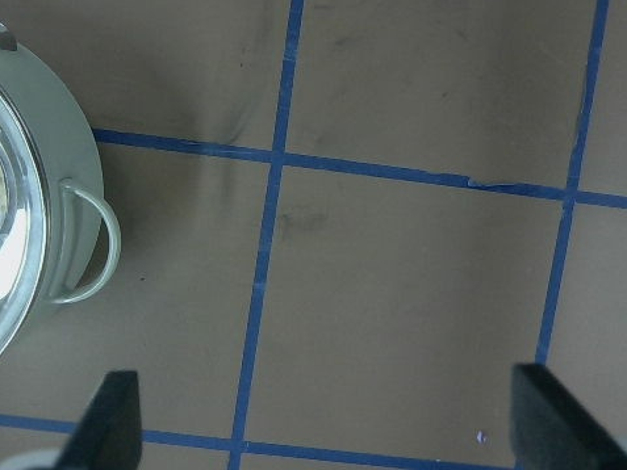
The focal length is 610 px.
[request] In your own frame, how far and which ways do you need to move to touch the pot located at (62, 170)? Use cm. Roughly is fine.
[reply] 14 centimeters left; 3 centimeters up; 21 centimeters forward
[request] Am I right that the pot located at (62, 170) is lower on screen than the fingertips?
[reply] no
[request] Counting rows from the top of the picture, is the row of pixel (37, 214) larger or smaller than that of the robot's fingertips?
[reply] smaller
